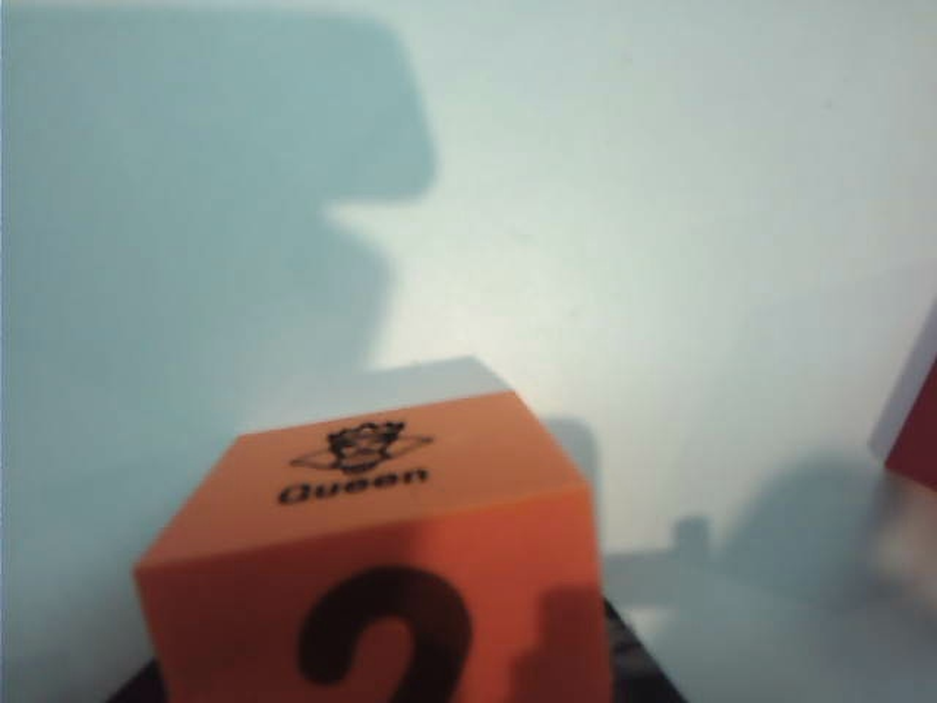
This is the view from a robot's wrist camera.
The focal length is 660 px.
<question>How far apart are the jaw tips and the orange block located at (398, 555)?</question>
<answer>roughly 2.9 centimeters</answer>
